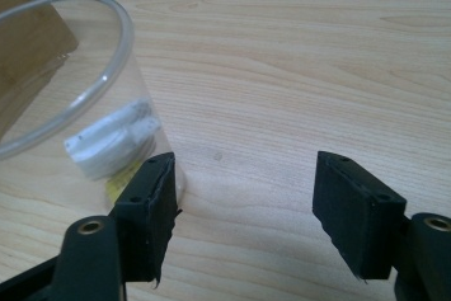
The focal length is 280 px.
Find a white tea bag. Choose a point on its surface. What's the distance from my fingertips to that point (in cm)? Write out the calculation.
Where the fingertips would meet: pixel (243, 173), depth ≈ 11.2 cm
White tea bag: pixel (112, 140), depth ≈ 11.5 cm
Forward = object depth − fingertip depth = 11.5 − 11.2 = 0.3 cm
Right of the fingertips ≈ -5.4 cm
Down from the fingertips ≈ -1.4 cm
Straight-line distance = √(forward² + right² + down²) = √(0.3² + (-5.4)² + (-1.4)²) = 5.6 cm
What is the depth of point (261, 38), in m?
0.212
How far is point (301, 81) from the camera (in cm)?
18.3
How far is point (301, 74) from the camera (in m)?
0.187
